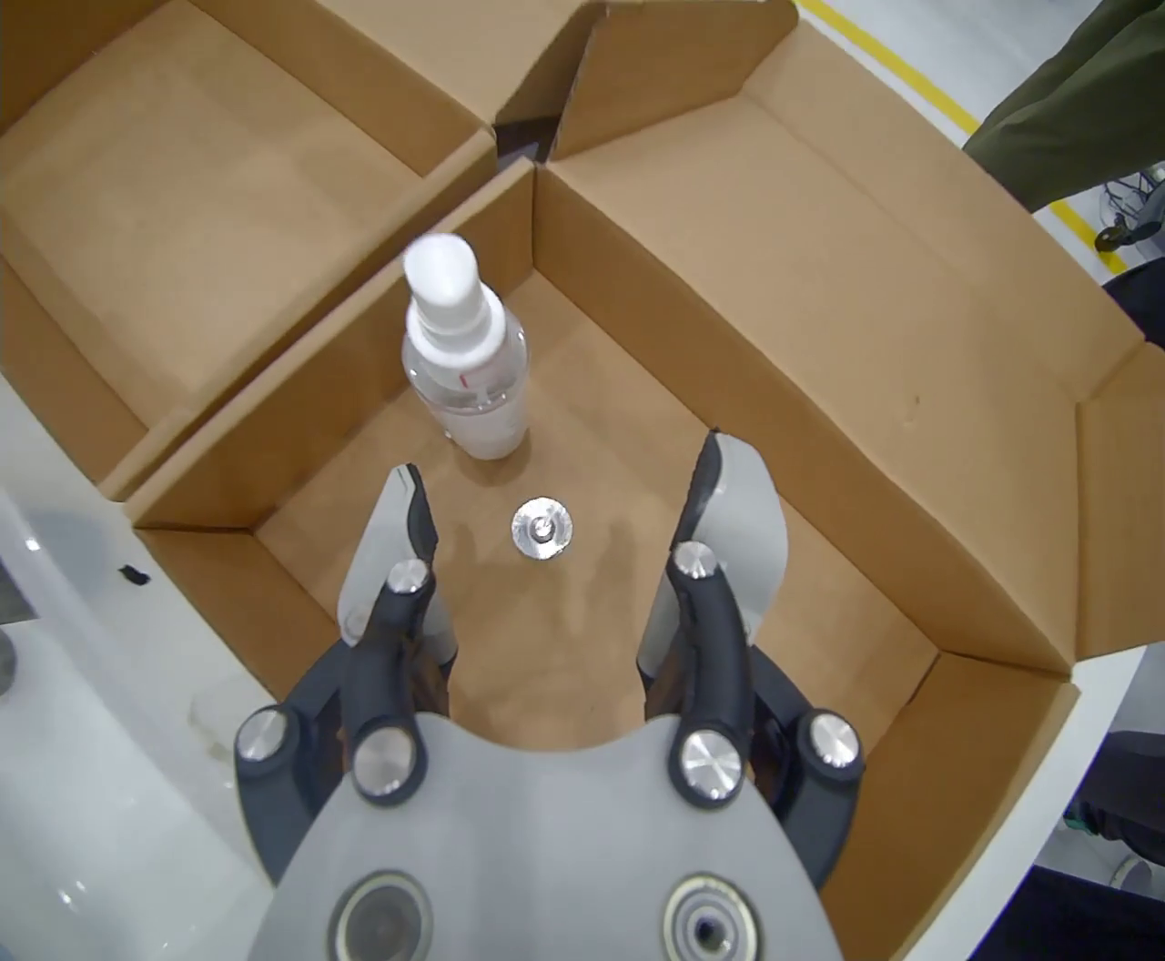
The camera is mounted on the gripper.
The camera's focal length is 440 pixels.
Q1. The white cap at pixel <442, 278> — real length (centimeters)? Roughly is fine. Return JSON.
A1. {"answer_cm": 2}

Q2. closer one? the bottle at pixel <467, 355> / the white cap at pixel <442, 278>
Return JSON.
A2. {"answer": "white cap"}

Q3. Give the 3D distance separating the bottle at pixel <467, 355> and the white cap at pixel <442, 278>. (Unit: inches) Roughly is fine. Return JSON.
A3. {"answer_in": 1}

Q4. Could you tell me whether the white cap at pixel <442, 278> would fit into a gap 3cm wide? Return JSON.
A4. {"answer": true}

